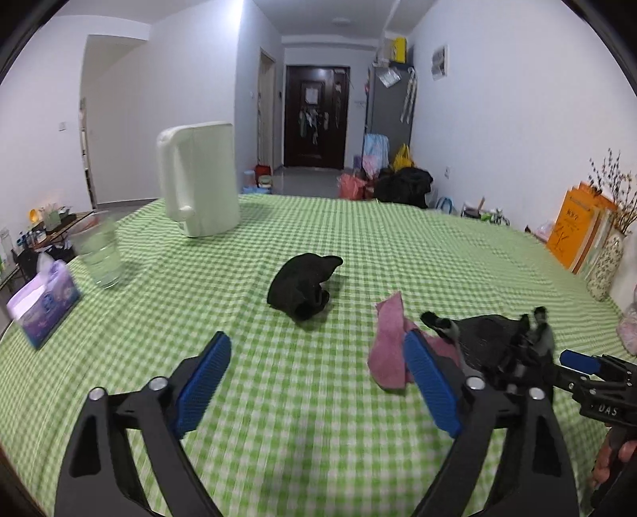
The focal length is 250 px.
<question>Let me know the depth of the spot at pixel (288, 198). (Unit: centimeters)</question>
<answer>63.1 cm, roughly.</answer>
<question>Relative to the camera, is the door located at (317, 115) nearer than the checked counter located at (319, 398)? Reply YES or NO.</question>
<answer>NO</answer>
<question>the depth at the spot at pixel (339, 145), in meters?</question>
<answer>Depth: 4.292 m.</answer>
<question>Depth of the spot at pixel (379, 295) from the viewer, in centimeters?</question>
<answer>I'd say 31.8 cm.</answer>
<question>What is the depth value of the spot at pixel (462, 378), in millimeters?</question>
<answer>Its depth is about 71 mm.</answer>
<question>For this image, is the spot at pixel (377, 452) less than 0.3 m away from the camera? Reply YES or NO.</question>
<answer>YES</answer>
